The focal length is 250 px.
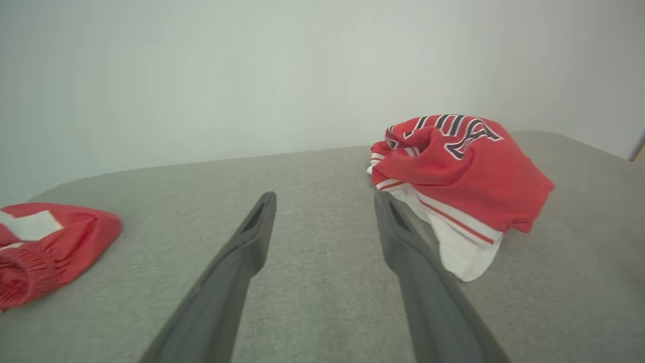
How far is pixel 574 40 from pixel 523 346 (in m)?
0.886

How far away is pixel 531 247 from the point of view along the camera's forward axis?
234 mm

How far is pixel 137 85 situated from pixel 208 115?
139 mm

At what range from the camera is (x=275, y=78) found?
20.38 inches

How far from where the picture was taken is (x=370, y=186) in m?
0.317

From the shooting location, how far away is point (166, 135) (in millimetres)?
522

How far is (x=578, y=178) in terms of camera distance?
0.339m

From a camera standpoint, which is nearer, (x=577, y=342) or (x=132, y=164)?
(x=577, y=342)

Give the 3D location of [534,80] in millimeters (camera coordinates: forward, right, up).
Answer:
(659, 595, 316)

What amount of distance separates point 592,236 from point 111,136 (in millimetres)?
796

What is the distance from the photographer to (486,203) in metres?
0.210

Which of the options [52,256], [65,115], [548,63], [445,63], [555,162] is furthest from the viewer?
[548,63]

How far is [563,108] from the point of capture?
2.386ft

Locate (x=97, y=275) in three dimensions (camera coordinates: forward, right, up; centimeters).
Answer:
(20.7, -20.1, -7.4)

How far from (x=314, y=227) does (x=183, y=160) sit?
0.448 metres

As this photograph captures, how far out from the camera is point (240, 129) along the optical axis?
0.551m

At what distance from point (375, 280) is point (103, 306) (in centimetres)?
21.9

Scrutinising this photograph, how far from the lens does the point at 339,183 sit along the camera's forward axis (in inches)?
12.75

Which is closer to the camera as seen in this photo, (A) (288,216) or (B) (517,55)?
(A) (288,216)

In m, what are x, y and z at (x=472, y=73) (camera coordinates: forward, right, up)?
(0.611, 0.382, 0.305)

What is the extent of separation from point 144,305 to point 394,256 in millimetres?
203

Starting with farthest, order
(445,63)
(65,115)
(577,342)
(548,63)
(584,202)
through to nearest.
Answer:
(548,63) > (445,63) > (65,115) > (584,202) > (577,342)
